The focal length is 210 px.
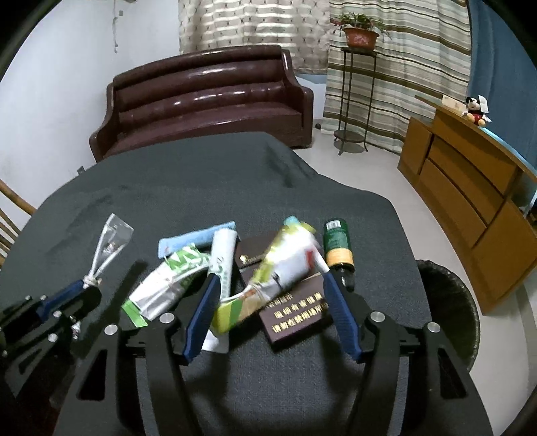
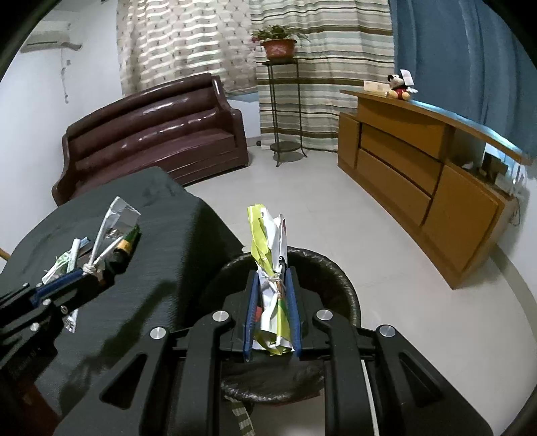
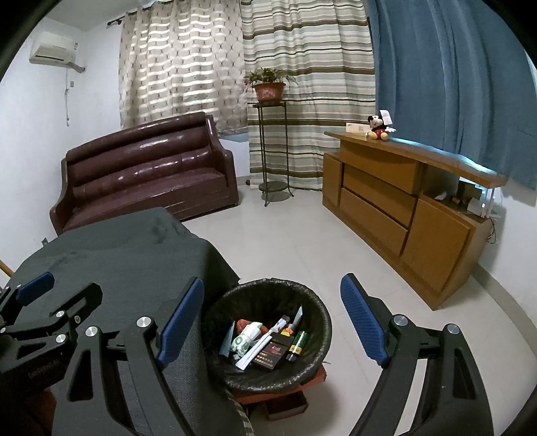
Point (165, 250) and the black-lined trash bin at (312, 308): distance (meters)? Estimated: 0.301m.
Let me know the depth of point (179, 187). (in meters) It's 1.617m away.
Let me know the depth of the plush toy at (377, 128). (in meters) I'd estimate 1.107m.
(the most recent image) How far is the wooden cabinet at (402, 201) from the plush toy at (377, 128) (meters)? Around 0.561m.
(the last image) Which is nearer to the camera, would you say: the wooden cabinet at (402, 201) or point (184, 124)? Closer: the wooden cabinet at (402, 201)
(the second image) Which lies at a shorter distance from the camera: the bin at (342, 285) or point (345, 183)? The bin at (342, 285) is the nearer one.
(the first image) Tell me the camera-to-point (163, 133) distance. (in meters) Maybe 1.296m.
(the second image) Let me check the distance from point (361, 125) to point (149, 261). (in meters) ~1.380m
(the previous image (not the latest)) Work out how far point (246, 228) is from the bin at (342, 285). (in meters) Somewhere around 0.935m.
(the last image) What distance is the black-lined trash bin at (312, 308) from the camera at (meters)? Estimated at 0.359m.
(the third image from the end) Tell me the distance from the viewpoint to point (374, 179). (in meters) Looks like 1.358m.
